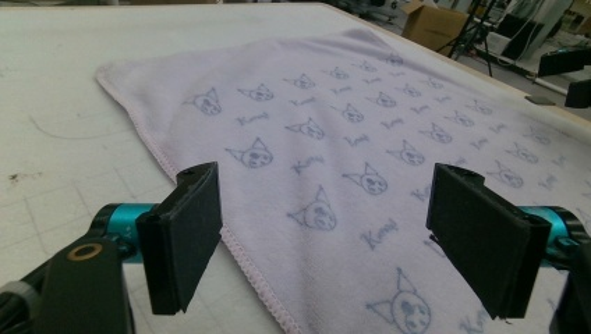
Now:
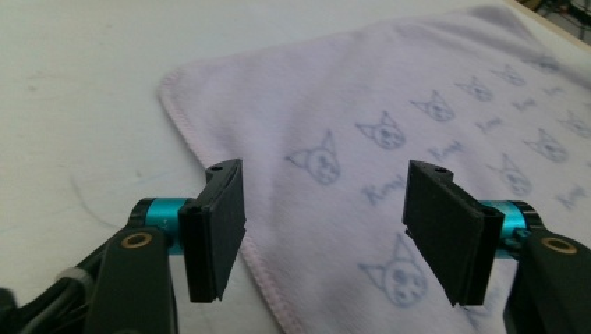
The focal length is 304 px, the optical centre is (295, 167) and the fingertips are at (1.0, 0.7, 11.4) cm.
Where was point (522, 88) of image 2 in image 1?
[373, 72]
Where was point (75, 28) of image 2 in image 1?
[34, 46]
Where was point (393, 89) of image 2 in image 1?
[271, 73]
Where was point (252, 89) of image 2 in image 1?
[164, 73]
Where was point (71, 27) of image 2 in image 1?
[31, 45]
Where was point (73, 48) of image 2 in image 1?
[32, 56]
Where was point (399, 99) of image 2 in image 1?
[274, 78]
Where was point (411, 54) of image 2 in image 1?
[289, 55]
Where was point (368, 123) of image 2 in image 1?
[248, 88]
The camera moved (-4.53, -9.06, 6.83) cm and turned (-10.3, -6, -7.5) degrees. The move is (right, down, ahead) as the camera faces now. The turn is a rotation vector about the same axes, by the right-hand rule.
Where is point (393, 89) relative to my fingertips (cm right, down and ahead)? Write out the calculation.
In image 1: (271, 73)
Lens distortion: small
Corrected for the turn = (271, 73) rotated by (10.3, 6, 7.5) degrees = (319, 9)
Shift in y = 9 − 89 = -80 px
Pixels from centre = 9 − 167 = -158 px
Depth = (focal length × move down − pixels from centre × move ahead) / shift = (304 × (-9.06) − (-158) × 6.83) / (-80) = (-2754.24 − (-1079.14)) / (-80) = -1675.1 / (-80) = 20.9 cm
Right of the camera = (x − centre x) × depth / focal length = (393 − 295) × 20.9 / 304 = 6.7 cm
Down from the camera = (y − centre y) × depth / focal length = (89 − 167) × 20.9 / 304 = -5.4 cm
Offset = (right, down, depth) − fingertips = (6.7, -5.4, 20.9) − (1.0, 0.7, 11.4) = (5.7, -6.1, 9.5) cm
Between the fingers? no
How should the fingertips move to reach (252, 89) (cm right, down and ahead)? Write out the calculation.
In image 1: (164, 73)
Lens distortion: small
Corrected for the turn = (164, 73) rotated by (10.3, 6, 7.5) degrees = (209, -1)
Shift in y = -1 − 89 = -90 px
Pixels from centre = -1 − 167 = -168 px
Depth = (focal length × move down − pixels from centre × move ahead) / shift = (304 × (-9.06) − (-168) × 6.83) / (-90) = (-2754.24 − (-1147.44)) / (-90) = -1606.8 / (-90) = 17.9 cm
Right of the camera = (x − centre x) × depth / focal length = (252 − 295) × 17.9 / 304 = -2.5 cm
Down from the camera = (y − centre y) × depth / focal length = (89 − 167) × 17.9 / 304 = -4.6 cm
Offset = (right, down, depth) − fingertips = (-2.5, -4.6, 17.9) − (1.0, 0.7, 11.4) = (-3.5, -5.3, 6.5) cm
Between the fingers? no
